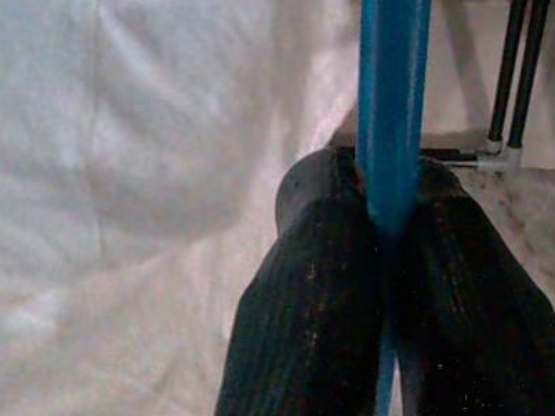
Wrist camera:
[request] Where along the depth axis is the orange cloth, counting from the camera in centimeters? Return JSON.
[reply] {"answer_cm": null}
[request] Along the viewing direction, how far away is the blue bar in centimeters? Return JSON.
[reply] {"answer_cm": 6.5}
